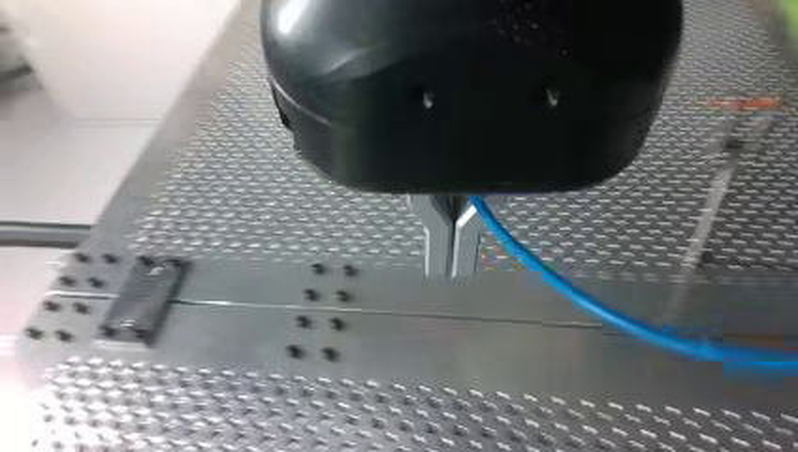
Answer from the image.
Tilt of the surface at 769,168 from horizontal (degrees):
0
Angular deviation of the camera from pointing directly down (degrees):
45
